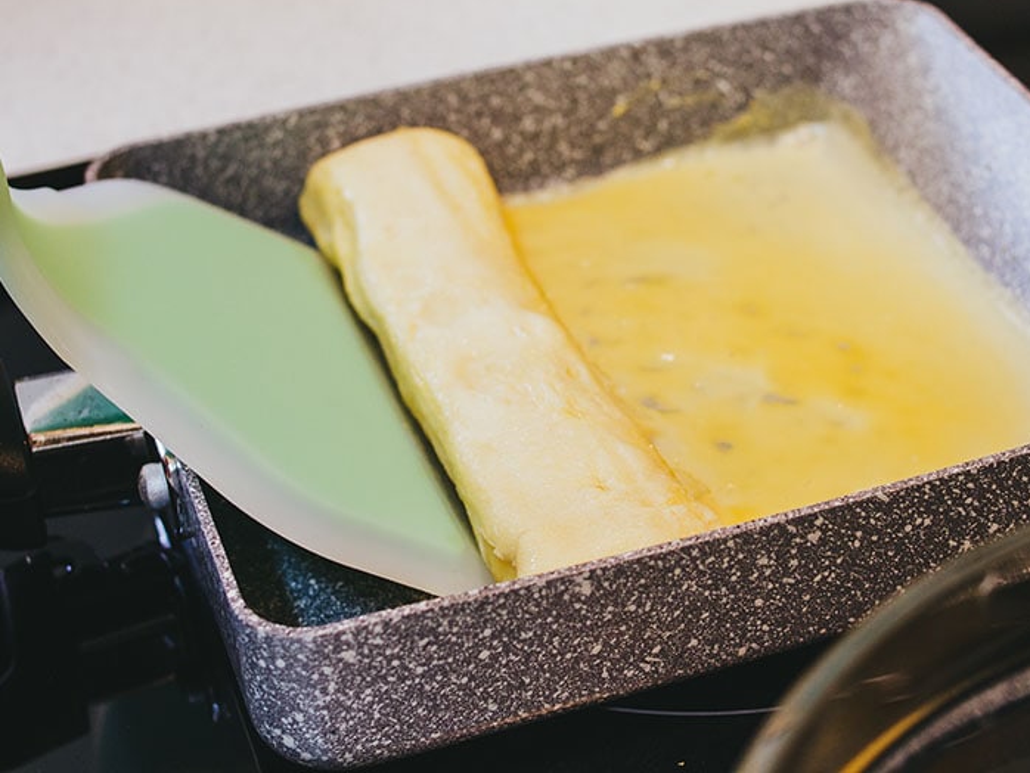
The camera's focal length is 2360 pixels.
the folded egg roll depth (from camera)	53.8 centimeters
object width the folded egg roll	3.9 centimeters
